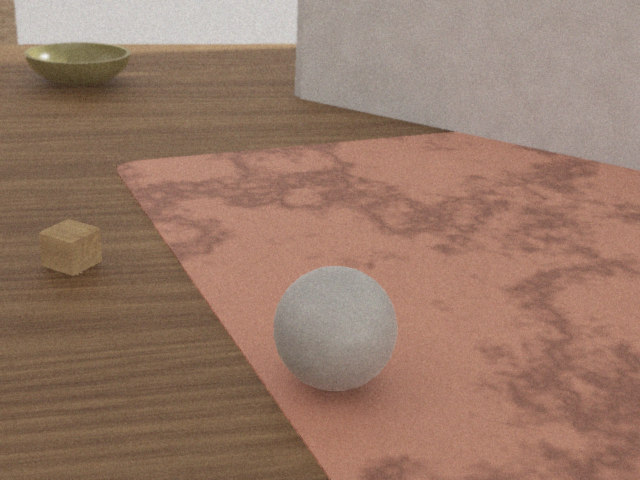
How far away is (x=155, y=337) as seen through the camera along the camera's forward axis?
13.43 inches

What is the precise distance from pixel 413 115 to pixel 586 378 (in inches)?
13.20

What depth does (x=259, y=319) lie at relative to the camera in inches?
14.00

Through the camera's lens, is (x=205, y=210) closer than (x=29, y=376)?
No

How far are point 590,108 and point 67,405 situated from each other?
15.29 inches

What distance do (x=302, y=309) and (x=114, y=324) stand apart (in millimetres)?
95

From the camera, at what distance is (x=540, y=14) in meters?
0.557

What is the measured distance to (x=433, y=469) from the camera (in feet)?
0.895

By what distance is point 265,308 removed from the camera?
364 mm

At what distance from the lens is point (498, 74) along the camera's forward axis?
58.5 centimetres

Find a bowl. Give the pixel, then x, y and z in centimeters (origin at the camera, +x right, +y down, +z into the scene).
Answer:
(78,55), at (-19.7, -15.1, 72.9)

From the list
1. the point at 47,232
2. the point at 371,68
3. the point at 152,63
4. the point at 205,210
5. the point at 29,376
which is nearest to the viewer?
the point at 29,376

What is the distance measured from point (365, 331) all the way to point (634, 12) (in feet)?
1.099

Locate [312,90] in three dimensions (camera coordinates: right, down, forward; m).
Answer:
(-0.006, -0.112, 0.670)

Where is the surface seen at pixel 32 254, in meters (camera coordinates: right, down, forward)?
(-0.130, 0.007, 0.405)

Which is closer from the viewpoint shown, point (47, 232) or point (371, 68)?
point (47, 232)

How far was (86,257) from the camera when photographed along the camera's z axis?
38.8cm

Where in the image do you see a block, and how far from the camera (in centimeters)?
[70, 247], 37.8 centimeters

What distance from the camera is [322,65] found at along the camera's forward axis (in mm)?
658
